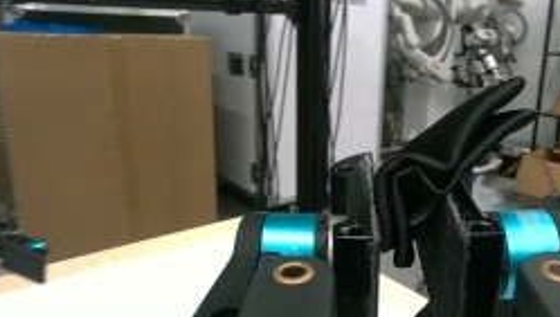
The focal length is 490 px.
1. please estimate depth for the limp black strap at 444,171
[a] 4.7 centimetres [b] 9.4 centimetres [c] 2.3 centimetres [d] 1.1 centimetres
b
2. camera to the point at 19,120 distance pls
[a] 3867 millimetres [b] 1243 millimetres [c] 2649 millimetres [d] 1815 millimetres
d
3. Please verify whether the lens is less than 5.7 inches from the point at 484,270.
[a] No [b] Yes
b
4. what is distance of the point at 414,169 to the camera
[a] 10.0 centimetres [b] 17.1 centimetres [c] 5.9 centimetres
a
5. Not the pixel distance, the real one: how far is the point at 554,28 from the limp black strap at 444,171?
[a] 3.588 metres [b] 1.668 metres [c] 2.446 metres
a
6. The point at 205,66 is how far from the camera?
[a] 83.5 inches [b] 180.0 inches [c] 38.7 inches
a
